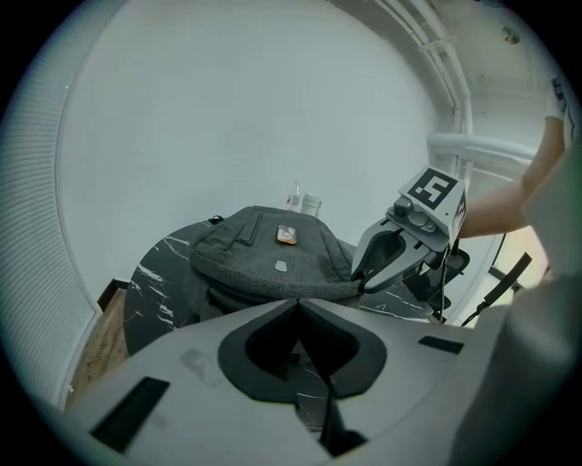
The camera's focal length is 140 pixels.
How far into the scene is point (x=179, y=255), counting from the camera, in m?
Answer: about 0.263 m
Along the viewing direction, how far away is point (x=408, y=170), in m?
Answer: about 1.019 m
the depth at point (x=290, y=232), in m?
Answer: about 0.328 m
